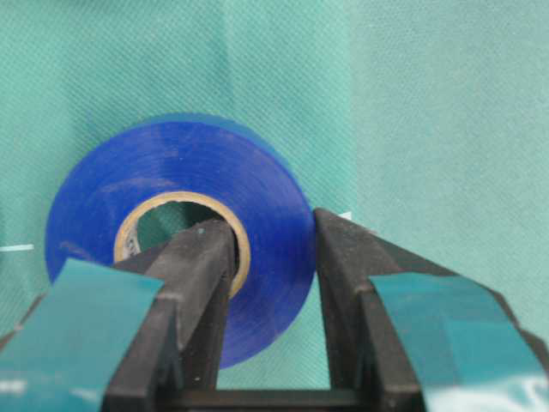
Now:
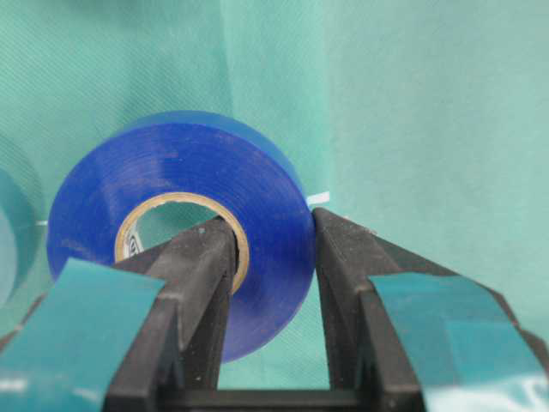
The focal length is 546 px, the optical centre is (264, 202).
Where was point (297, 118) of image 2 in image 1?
[312, 123]
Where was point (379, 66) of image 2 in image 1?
[412, 61]
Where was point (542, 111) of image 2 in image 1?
out of view
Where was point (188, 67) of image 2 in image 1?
[180, 61]
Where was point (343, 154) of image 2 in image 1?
[367, 166]
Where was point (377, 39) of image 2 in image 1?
[409, 28]
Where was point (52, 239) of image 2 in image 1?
moved
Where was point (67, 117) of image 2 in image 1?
[32, 121]
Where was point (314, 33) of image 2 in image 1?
[334, 19]
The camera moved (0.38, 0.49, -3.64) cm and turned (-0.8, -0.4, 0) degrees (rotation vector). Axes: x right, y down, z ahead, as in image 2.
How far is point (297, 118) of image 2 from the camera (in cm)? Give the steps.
In image 1: (312, 123)
Lens distortion: small
Without the rotation = (312, 123) rotated by (0.8, 0.4, 0) degrees = (316, 115)
Shift in x = 316 - 297 = 19 px
Pixels from centre = 316 - 264 = 52 px
Depth = (focal length · move right - pixels from centre · move ahead) / shift = (546 · 0.38 - 52 · (-3.64)) / 19 = (207.48 - (-189.28)) / 19 = 396.76 / 19 = 20.9 cm
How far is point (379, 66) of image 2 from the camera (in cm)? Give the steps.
In image 1: (412, 61)
Lens distortion: small
Without the rotation = (412, 61) rotated by (0.8, 0.4, 0) degrees = (417, 53)
Shift in x = 417 - 379 = 38 px
Pixels from centre = 417 - 264 = 153 px
Depth = (focal length · move right - pixels from centre · move ahead) / shift = (546 · 0.38 - 153 · (-3.64)) / 38 = (207.48 - (-556.92)) / 38 = 764.4 / 38 = 20.1 cm
